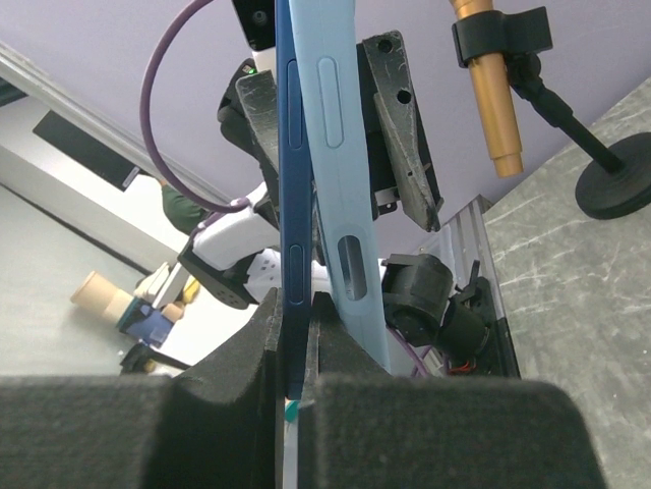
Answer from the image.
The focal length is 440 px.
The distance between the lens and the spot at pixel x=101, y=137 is 29.4 inches.
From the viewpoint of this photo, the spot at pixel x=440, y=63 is 24.9 inches away.
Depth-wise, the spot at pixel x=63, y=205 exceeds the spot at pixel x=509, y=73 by 104.3 inches.
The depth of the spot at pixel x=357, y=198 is 3.9 inches.
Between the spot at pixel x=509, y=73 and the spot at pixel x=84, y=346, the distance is 114.4 inches.
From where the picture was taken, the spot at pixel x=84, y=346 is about 105.7 inches away.
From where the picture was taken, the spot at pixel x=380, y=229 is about 32.3 inches away.
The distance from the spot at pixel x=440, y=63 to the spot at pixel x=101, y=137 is 22.3 inches.
